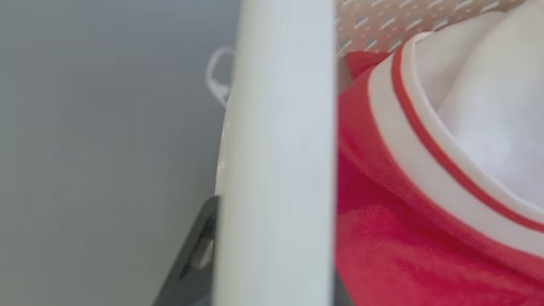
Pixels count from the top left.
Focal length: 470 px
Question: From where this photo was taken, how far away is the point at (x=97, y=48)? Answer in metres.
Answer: 0.20 metres

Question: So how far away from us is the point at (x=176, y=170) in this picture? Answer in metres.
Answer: 0.19 metres

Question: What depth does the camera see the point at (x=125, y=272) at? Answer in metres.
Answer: 0.18 metres

